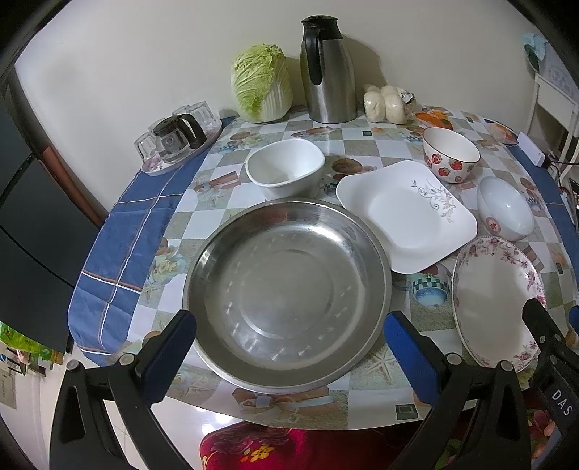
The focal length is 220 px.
depth reading for the spot at pixel x=130, y=98 - 0.510 metres
the spot at pixel x=264, y=334 camera depth - 0.232 metres
the spot at pixel x=199, y=100/the spot at pixel x=445, y=118 closer to camera - the spot at pixel x=445, y=118
the spot at pixel x=227, y=206-the spot at pixel x=270, y=362 closer to camera - the spot at pixel x=270, y=362
range the spot at pixel x=270, y=362 to the spot at pixel x=199, y=100 - 0.732 metres
est. distance the spot at pixel x=445, y=118 to the spot at pixel x=306, y=197 - 0.410 metres
the spot at pixel x=306, y=197 camera range - 0.312 metres
